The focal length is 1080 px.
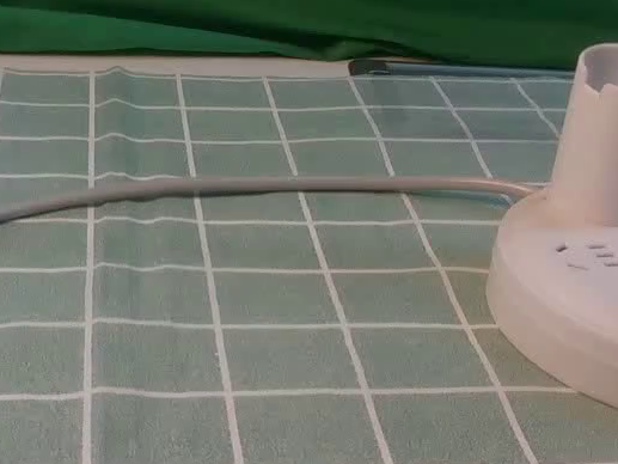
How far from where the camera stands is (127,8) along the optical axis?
639 millimetres

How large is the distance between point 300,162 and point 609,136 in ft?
0.531

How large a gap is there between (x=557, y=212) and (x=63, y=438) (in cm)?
21.3

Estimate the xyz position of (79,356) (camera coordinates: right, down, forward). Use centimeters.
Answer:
(-8.1, 4.4, 37.5)

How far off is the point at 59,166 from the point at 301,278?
13.8 centimetres

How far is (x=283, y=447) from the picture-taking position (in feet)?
1.127

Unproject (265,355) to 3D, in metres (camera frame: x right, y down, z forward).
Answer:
(-0.015, 0.044, 0.385)

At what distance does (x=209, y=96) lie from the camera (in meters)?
0.582

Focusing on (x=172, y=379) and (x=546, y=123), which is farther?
(x=546, y=123)

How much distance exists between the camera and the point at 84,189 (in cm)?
47.8

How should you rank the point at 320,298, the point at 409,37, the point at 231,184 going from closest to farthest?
1. the point at 320,298
2. the point at 231,184
3. the point at 409,37

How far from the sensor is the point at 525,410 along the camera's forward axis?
37.0 centimetres

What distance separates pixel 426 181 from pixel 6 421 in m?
0.243

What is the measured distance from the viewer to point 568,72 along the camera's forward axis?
65.7cm

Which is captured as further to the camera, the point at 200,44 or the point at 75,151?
the point at 200,44

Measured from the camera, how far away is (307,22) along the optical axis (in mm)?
650

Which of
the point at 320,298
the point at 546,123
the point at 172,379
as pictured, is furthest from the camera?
the point at 546,123

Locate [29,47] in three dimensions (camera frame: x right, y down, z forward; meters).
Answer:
(-0.158, -0.104, 0.613)

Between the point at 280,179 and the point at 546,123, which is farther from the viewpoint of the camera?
the point at 546,123

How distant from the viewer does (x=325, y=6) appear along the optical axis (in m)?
0.647

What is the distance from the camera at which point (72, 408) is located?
350 millimetres

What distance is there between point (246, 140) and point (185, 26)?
0.447 ft

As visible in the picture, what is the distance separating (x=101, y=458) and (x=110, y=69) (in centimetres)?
31.9
